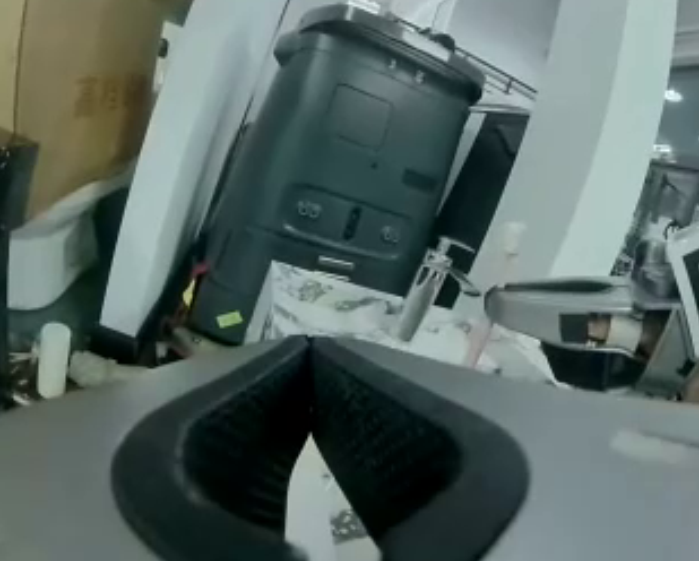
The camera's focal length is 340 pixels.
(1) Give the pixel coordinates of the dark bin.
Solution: (369, 148)
